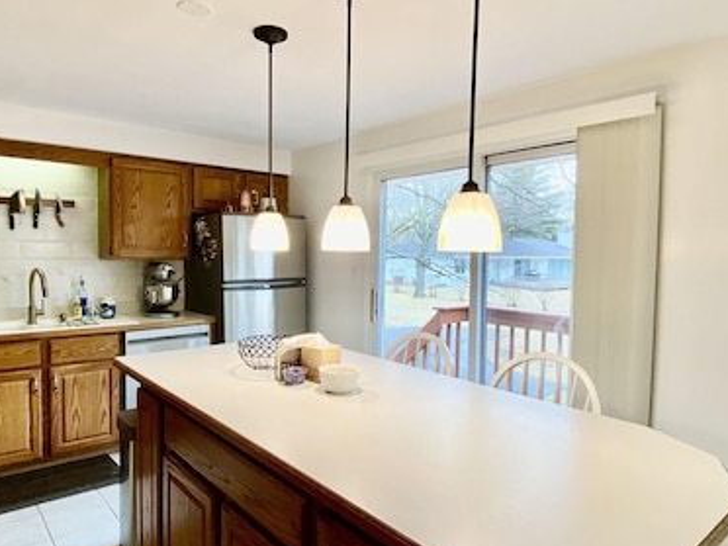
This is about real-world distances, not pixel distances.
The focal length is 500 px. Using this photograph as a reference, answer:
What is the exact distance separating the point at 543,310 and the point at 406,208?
1.23 metres

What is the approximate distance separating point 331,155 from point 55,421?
2.72m

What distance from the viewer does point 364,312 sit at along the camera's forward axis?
3.73 m

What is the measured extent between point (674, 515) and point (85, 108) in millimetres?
3561

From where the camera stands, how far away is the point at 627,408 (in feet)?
7.68

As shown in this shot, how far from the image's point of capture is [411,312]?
360 cm

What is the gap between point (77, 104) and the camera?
303 cm

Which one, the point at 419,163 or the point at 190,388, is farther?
the point at 419,163

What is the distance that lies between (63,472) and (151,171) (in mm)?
2132

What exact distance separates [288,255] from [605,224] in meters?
2.37

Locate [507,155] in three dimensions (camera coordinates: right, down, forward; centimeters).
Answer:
(81, -67, 292)

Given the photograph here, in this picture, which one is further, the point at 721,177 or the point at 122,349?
the point at 122,349

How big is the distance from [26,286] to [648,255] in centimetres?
380

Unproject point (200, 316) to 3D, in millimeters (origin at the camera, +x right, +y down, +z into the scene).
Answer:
(-1280, 337, 3756)

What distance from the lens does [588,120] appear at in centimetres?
244

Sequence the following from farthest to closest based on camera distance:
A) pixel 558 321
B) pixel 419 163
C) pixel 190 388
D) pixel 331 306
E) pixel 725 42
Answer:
pixel 331 306, pixel 419 163, pixel 558 321, pixel 725 42, pixel 190 388

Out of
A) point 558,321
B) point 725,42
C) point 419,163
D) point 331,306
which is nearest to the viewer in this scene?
point 725,42

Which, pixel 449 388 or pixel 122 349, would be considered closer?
pixel 449 388

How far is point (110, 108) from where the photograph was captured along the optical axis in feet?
10.2

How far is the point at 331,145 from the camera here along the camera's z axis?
401 centimetres

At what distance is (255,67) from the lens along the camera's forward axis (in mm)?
2437

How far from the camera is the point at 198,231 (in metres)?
3.84

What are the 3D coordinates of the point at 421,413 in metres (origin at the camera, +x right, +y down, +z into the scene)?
(0.17, 0.44, 1.55)
